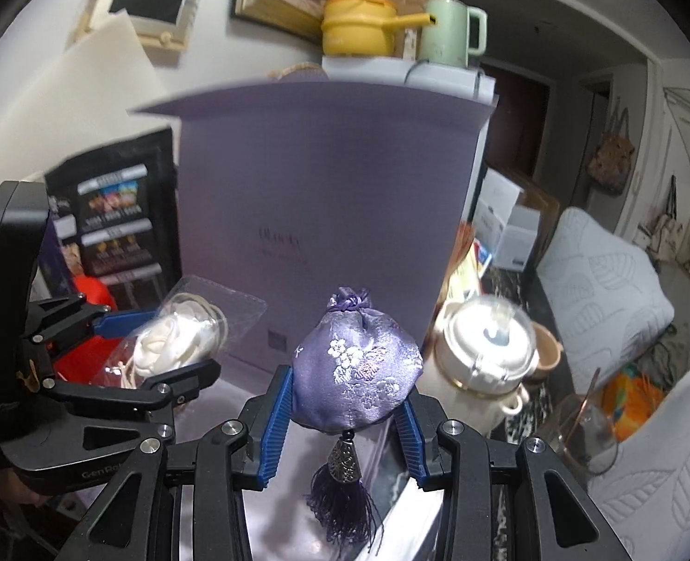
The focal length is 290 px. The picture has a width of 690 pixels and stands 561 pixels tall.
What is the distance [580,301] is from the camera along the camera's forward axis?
1.366 feet

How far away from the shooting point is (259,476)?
0.195 ft

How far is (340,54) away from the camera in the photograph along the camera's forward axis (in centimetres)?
63.8

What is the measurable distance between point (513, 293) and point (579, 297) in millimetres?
149

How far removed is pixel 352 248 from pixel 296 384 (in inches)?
3.67

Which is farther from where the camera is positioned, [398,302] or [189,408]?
[189,408]

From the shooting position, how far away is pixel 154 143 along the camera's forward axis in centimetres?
20.1

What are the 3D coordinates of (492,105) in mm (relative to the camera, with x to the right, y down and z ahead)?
(56, -68, 84)

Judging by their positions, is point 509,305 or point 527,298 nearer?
point 509,305

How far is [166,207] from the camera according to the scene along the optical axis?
22.7cm

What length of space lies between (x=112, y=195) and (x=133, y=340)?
0.160 m

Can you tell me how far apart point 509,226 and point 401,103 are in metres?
0.526

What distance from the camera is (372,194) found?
0.156 meters

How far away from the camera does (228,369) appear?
271 millimetres

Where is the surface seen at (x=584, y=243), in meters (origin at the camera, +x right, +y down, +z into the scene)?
(0.525, -0.091, 0.462)

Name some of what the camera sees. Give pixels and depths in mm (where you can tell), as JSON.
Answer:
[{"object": "glass", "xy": [585, 430]}, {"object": "yellow pot", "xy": [358, 17]}, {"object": "green kettle", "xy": [450, 25]}, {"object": "purple embroidered sachet", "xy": [356, 365], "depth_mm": 100}, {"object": "white lidded ceramic pot", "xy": [482, 356], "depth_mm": 168}]

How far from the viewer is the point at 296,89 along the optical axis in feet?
0.376

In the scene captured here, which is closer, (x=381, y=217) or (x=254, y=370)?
(x=381, y=217)
